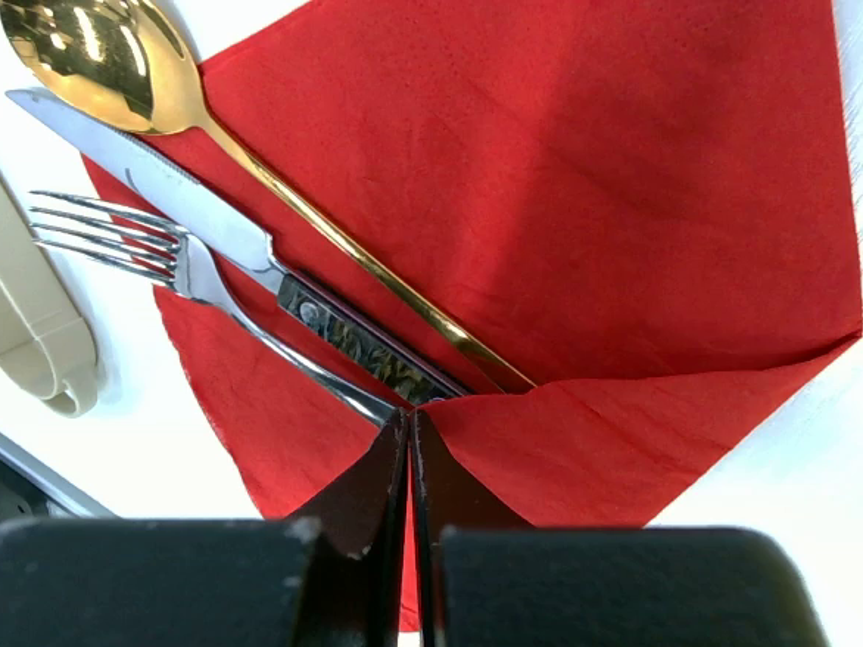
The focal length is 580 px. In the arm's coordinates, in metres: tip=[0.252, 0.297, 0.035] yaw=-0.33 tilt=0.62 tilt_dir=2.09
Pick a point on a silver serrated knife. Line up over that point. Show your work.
Silver serrated knife: at (128, 158)
Spot straight below the gripper: (427, 401)
Error right in the image: about -0.102 m
Error up in the image: about 0.057 m
Image right, in the arm's axes = (cos(yaw), sin(yaw)) = (cos(-0.33), sin(-0.33)) = (0.946, -0.324)
Image up, in the arm's axes = (-sin(yaw), cos(yaw)) = (0.324, 0.946)
Move = error right * image right + error up * image up = -0.102 * (0.946, -0.324) + 0.057 * (0.324, 0.946) = (-0.078, 0.087) m
New position = tip + move = (0.252, 0.297) + (-0.078, 0.087) = (0.174, 0.384) m
Length of the move = sqrt((-0.078)^2 + 0.087^2) = 0.117 m
Lined up already (within 0.02 m)? 0.117 >= 0.02, so no
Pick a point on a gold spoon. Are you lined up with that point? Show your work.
Gold spoon: at (112, 58)
Spot straight below the gripper: (427, 401)
Error right in the image: about -0.083 m
Error up in the image: about 0.085 m
Image right, in the arm's axes = (cos(yaw), sin(yaw)) = (cos(-0.33), sin(-0.33)) = (0.946, -0.324)
Image up, in the arm's axes = (-sin(yaw), cos(yaw)) = (0.324, 0.946)
Move = error right * image right + error up * image up = -0.083 * (0.946, -0.324) + 0.085 * (0.324, 0.946) = (-0.051, 0.107) m
New position = tip + move = (0.252, 0.297) + (-0.051, 0.107) = (0.201, 0.404) m
Length of the move = sqrt((-0.051)^2 + 0.107^2) = 0.119 m
Lined up (within 0.02 m)? 0.119 >= 0.02, so no
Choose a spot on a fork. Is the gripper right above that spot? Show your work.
Fork: at (168, 257)
Spot straight below the gripper: (427, 401)
Error right in the image: about -0.097 m
Error up in the image: about 0.026 m
Image right, in the arm's axes = (cos(yaw), sin(yaw)) = (cos(-0.33), sin(-0.33)) = (0.946, -0.324)
Image up, in the arm's axes = (-sin(yaw), cos(yaw)) = (0.324, 0.946)
Move = error right * image right + error up * image up = -0.097 * (0.946, -0.324) + 0.026 * (0.324, 0.946) = (-0.083, 0.056) m
New position = tip + move = (0.252, 0.297) + (-0.083, 0.056) = (0.169, 0.353) m
Length of the move = sqrt((-0.083)^2 + 0.056^2) = 0.100 m
Lined up (within 0.02 m)? 0.100 >= 0.02, so no
